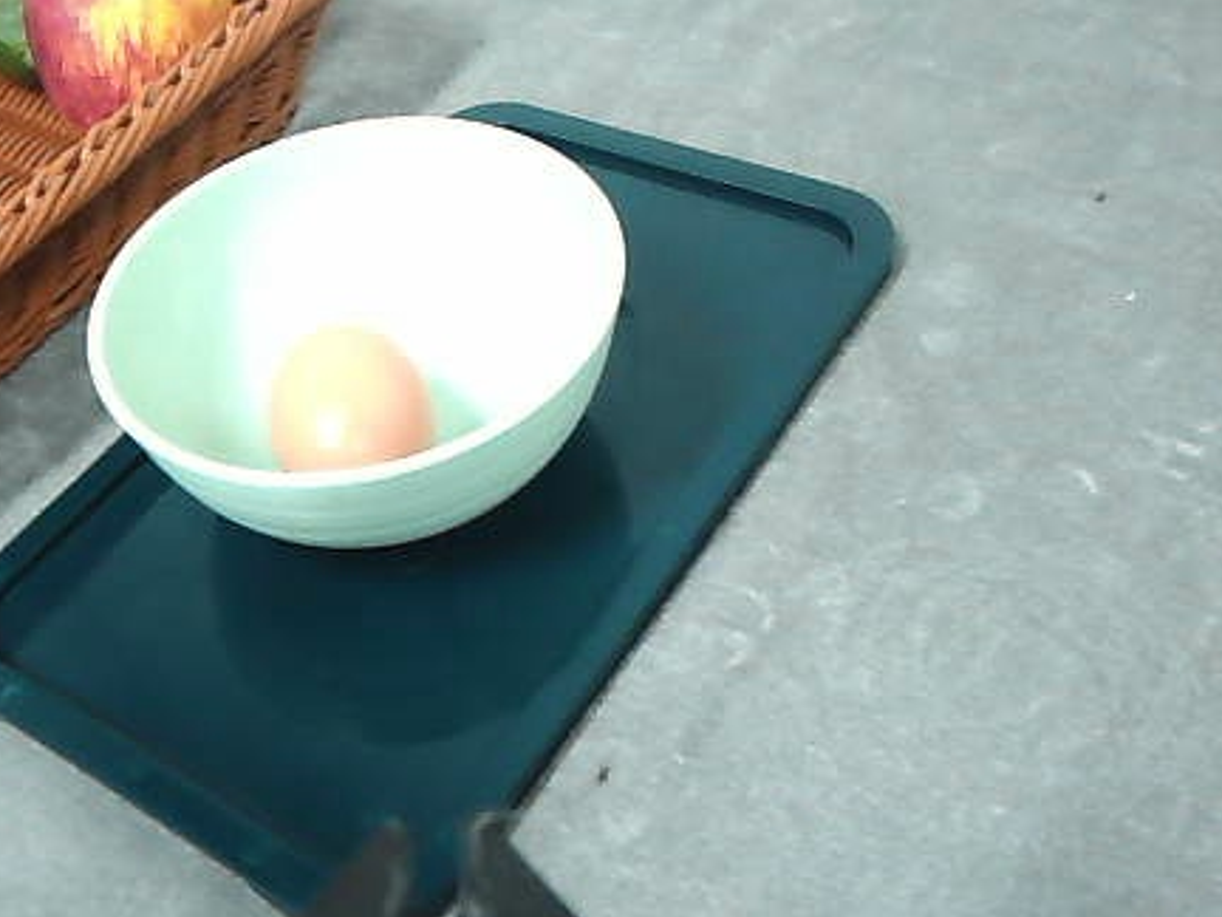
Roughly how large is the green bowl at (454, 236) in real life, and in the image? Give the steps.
True size: about 12.7 cm
Opposite edges: (89, 331), (612, 331)
Apparent size = 612 - 89 = 523 px
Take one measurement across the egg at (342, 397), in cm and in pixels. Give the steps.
True size: about 4.4 cm
Opposite edges: (272, 397), (428, 397)
Apparent size = 428 - 272 = 156 px
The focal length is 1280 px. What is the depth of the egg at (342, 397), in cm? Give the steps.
Distance = focal length * true size / apparent size = 1280 * 4.4 / 156 = 36.1 cm
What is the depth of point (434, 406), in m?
0.356
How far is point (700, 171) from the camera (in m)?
0.404
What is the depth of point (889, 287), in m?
0.372
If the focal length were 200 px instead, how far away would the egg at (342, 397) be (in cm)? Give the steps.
Distance = focal length * true size / apparent size = 200 * 4.4 / 156 = 5.6 cm
